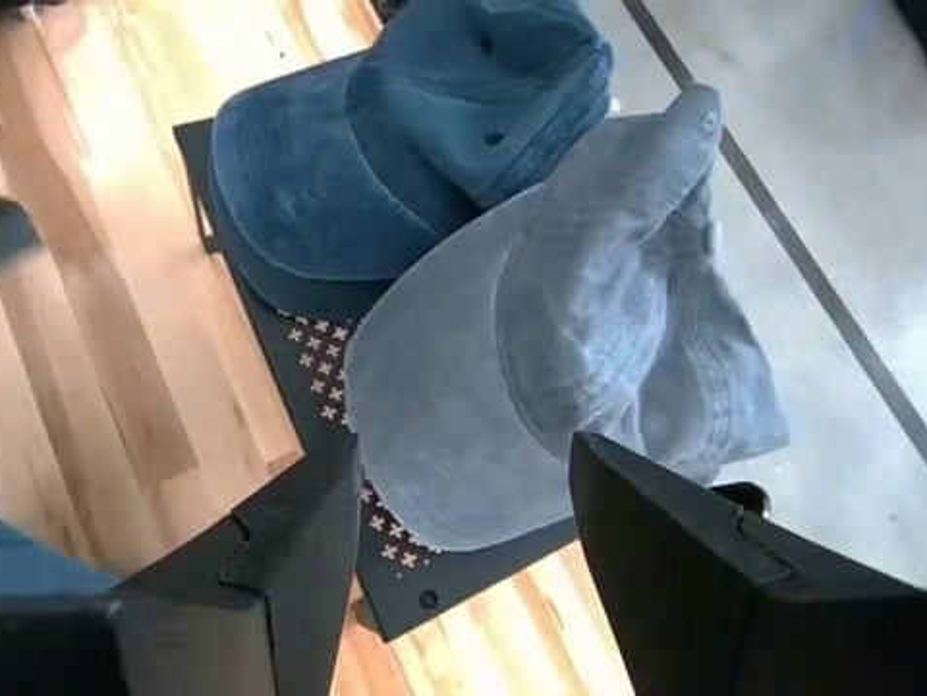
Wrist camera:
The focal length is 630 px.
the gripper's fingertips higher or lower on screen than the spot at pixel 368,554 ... Higher
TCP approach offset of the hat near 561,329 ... 5.7 inches
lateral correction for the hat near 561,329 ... Right
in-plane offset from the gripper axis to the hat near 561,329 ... 1.9 inches right, 1.0 inches down
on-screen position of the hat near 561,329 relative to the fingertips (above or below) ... Above
